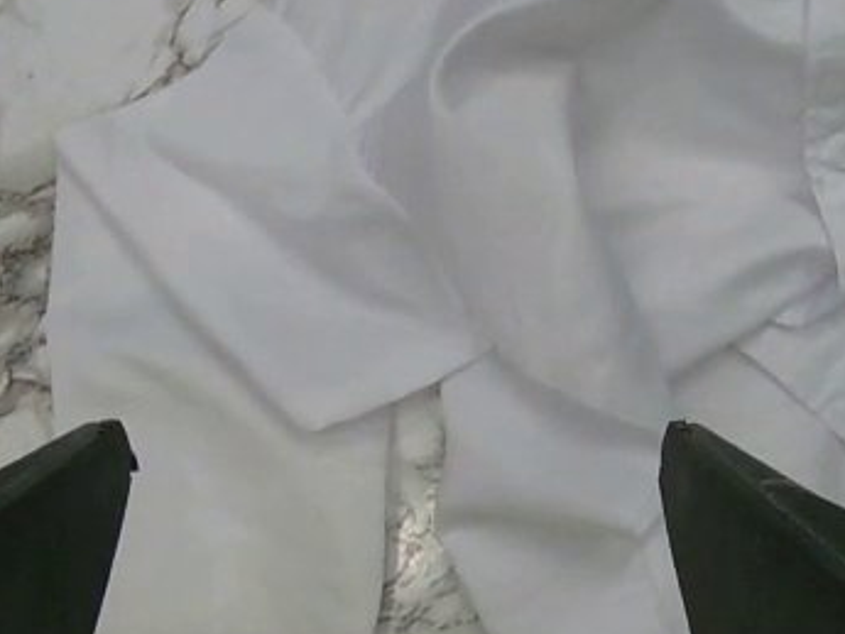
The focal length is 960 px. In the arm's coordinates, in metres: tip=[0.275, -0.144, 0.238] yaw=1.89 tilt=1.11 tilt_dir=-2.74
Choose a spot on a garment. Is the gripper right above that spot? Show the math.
Garment: at (694, 62)
Where the gripper would land: (510, 502)
Offset right in the image ≈ 0.069 m
Offset up in the image ≈ 0.149 m
Image right, in the arm's axes = (cos(yaw), sin(yaw)) = (cos(1.89), sin(1.89)) = (-0.314, 0.949)
Image up, in the arm's axes = (-sin(yaw), cos(yaw)) = (-0.949, -0.314)
Move = offset right × image right + offset up × image up = 0.069 × (-0.314, 0.949) + 0.149 × (-0.949, -0.314) = (-0.163, 0.019) m
Goal = tip + move = (0.275, -0.144) + (-0.163, 0.019) = (0.112, -0.125) m
Length of the move = √((-0.163)² + 0.019²) = 0.164 m
Lined up (within 0.02 m)? 0.164 ≥ 0.02, so no
